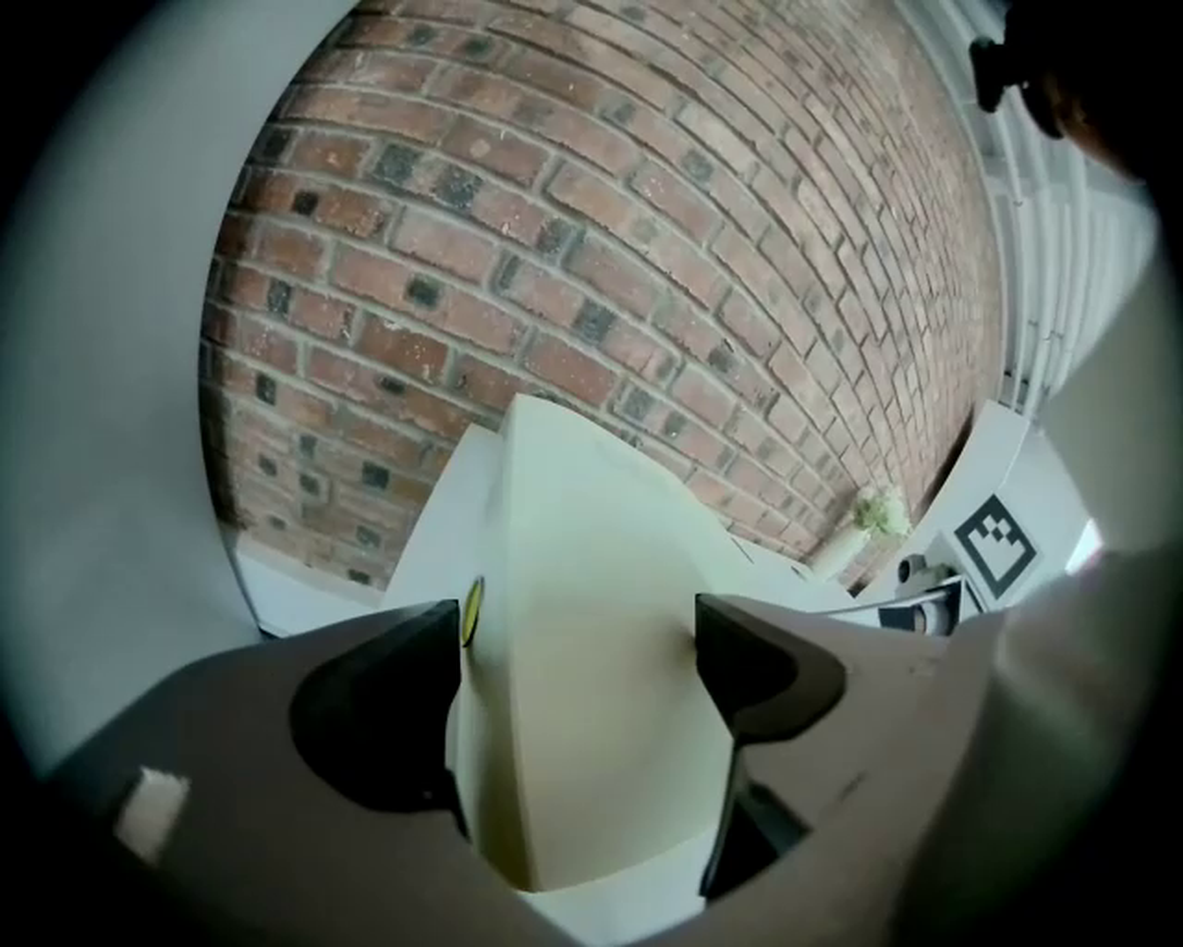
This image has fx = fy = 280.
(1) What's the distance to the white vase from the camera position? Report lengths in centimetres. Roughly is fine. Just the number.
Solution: 64
